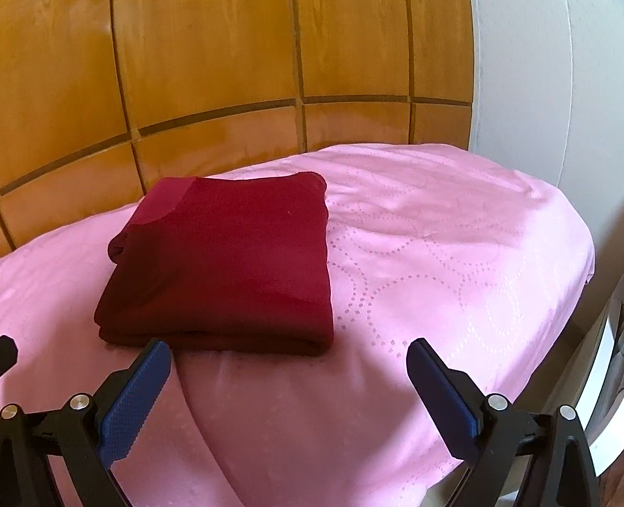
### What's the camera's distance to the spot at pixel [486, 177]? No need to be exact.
563 mm.

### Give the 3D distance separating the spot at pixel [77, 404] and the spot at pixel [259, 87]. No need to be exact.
667 mm.

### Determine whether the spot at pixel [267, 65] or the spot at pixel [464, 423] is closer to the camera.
The spot at pixel [464, 423].

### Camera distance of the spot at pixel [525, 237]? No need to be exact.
353 mm.

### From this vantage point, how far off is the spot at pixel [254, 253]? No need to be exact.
274 mm.

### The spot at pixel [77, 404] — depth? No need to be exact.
55 mm.

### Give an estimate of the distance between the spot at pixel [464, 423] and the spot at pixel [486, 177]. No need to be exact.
652 mm.

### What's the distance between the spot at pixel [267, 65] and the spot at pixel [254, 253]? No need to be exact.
507 mm.

